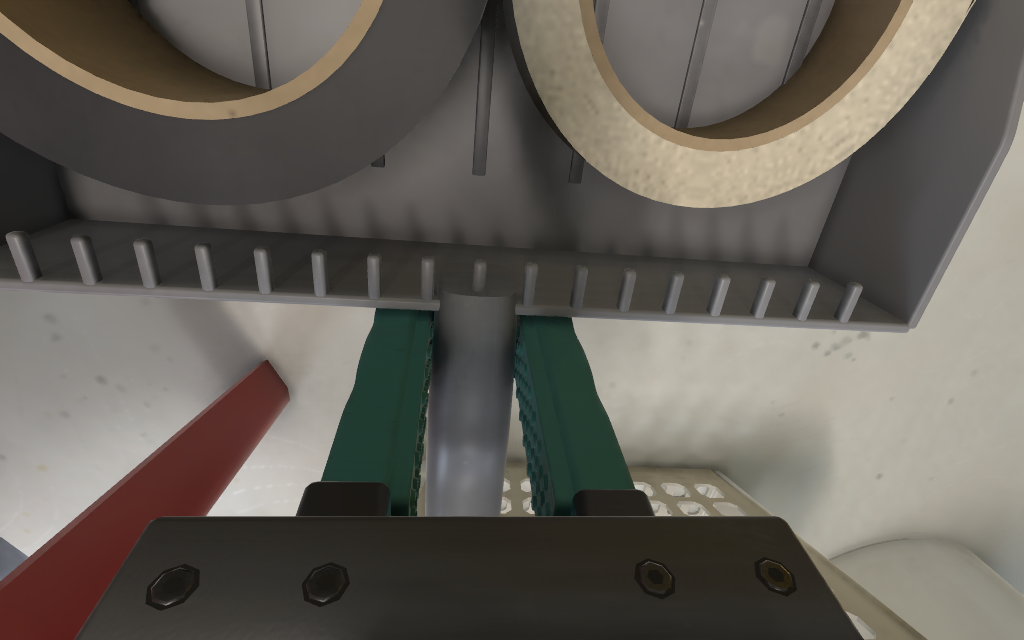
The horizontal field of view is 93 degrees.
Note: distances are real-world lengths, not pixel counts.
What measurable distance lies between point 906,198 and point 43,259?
8.92 inches

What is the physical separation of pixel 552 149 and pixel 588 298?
0.165 ft

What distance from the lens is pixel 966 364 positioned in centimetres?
37.2

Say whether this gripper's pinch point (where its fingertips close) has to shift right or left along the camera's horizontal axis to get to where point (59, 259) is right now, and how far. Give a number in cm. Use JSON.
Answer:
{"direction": "left", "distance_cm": 9.7}

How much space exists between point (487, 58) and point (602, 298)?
73mm

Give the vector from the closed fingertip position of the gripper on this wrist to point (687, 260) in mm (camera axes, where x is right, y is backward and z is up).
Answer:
(74, -2, 6)

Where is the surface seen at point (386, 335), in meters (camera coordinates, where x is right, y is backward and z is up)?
(-0.029, -0.113, -0.004)

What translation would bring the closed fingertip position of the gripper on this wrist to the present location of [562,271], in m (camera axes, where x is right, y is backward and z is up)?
(0.029, 0.020, 0.000)

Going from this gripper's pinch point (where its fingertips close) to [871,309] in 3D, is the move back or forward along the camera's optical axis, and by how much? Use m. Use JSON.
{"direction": "back", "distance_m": 0.023}

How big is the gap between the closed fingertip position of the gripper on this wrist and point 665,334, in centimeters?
20.3

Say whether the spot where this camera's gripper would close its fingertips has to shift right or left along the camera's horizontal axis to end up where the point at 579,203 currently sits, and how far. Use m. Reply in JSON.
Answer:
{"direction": "right", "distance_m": 0.035}

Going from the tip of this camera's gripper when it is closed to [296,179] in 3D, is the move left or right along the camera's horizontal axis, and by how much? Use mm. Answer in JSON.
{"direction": "left", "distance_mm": 31}

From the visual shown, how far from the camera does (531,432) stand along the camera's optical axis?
4.00 inches

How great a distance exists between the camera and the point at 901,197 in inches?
5.52

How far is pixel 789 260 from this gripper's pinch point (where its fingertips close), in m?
0.112

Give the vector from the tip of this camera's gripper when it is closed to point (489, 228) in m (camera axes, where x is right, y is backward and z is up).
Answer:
(0.006, 0.008, 0.015)

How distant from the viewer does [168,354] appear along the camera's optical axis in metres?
0.300

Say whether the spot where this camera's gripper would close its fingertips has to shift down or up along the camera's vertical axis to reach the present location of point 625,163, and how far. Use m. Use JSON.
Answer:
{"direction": "up", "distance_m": 0.026}

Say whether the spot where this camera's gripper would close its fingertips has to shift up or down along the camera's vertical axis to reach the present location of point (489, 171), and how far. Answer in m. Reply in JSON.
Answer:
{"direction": "up", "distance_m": 0.031}

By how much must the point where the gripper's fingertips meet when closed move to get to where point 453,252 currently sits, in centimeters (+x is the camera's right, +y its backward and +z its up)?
(-0.5, 1.5, 0.6)
